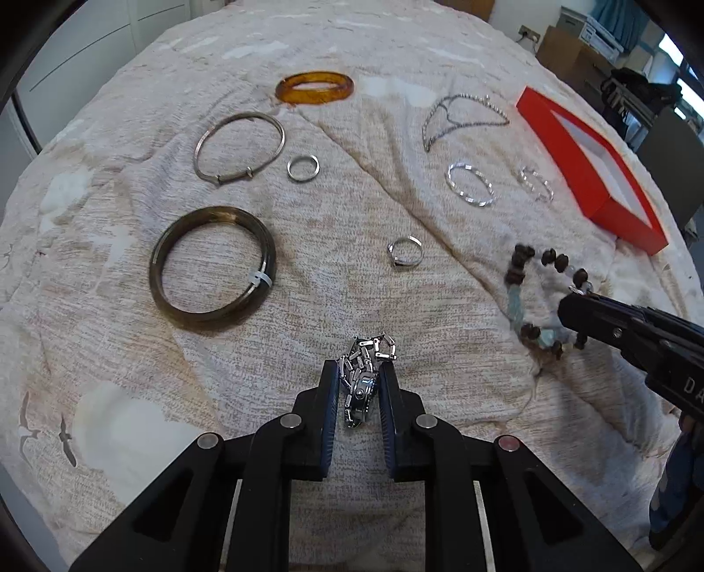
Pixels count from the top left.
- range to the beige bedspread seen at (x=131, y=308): 0.113 metres
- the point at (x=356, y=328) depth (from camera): 0.130 metres
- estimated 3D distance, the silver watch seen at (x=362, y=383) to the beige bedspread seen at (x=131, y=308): 0.133 metres
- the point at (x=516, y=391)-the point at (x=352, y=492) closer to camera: the point at (x=352, y=492)
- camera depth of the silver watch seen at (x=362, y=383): 0.116 metres
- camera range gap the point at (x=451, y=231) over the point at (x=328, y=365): 0.034 metres
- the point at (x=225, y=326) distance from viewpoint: 0.120 metres
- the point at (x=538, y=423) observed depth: 0.114 metres
